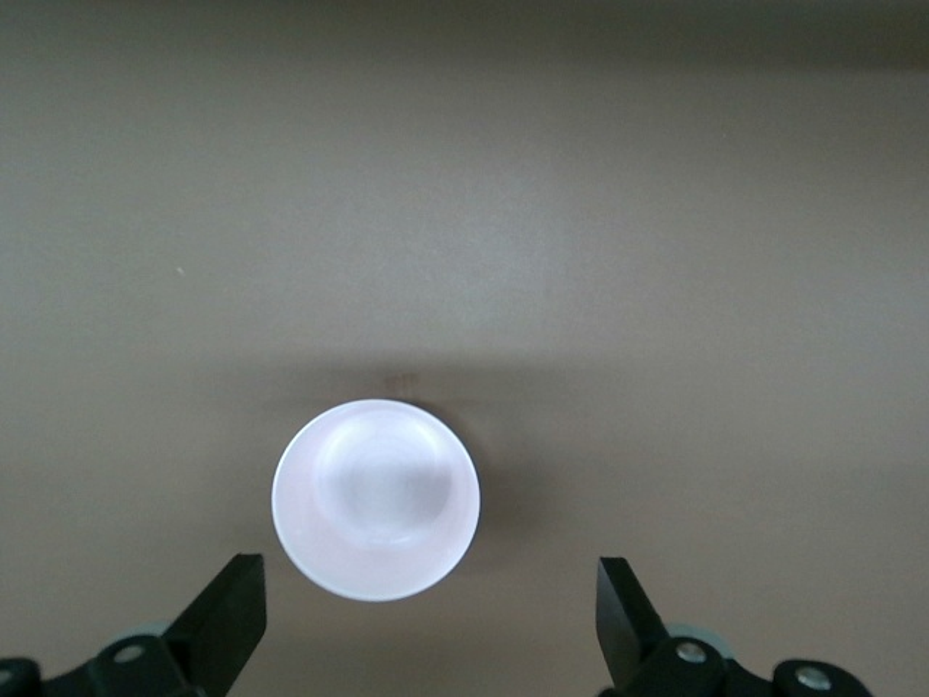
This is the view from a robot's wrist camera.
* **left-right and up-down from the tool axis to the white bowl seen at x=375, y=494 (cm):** left 5 and down 5
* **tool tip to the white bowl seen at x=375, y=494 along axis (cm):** 20
